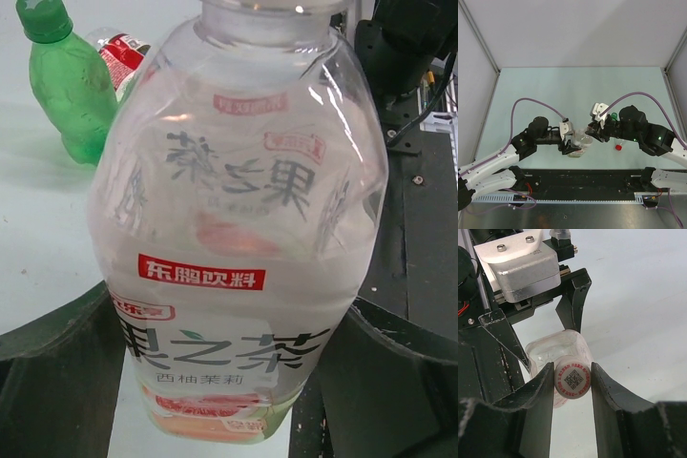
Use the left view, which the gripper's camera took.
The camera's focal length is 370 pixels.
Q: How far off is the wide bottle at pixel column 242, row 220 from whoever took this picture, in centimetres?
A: 8
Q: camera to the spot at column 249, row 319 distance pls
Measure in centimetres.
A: 9
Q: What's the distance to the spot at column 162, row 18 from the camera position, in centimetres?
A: 47
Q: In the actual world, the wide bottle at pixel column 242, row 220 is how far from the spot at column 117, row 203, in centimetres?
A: 3
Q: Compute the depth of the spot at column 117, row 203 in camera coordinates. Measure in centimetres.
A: 8
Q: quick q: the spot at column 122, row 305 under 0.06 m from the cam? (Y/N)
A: N
